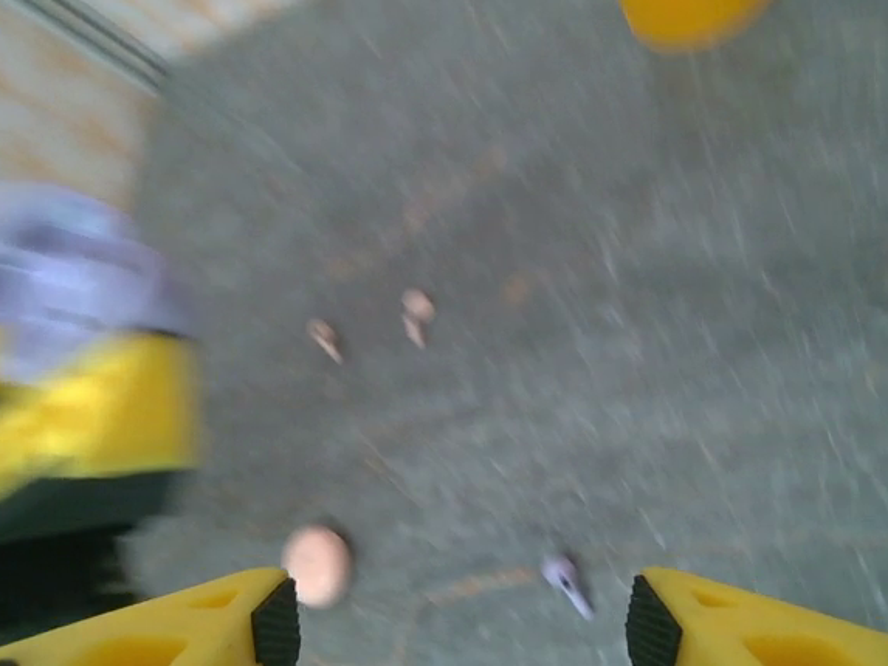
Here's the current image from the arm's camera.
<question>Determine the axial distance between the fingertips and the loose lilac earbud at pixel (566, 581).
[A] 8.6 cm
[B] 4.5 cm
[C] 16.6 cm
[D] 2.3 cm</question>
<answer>C</answer>
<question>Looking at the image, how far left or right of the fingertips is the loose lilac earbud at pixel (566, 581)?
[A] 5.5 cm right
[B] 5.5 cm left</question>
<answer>A</answer>
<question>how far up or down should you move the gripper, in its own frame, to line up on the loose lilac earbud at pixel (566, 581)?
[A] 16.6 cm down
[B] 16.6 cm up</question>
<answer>A</answer>
